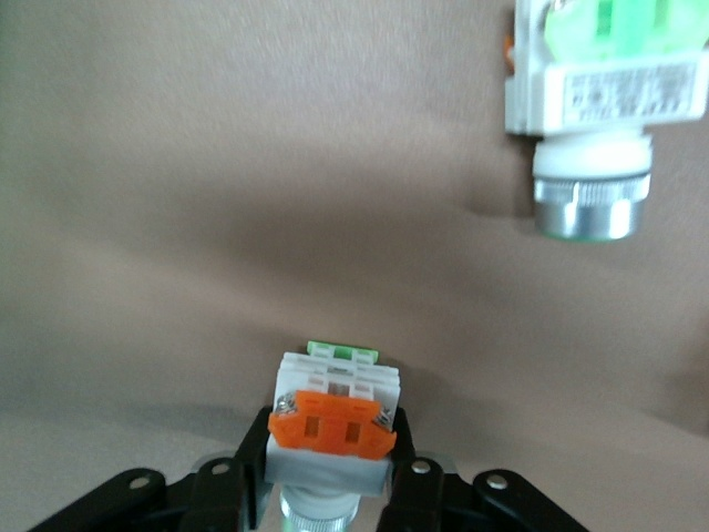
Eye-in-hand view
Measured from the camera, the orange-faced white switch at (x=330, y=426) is 11.8 cm away.
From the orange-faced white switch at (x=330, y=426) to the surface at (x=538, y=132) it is 9.2 cm.
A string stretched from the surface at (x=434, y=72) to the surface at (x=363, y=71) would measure 1.9 cm.
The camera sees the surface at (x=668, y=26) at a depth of 8.9 cm.
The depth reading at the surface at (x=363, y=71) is 11.6 cm.
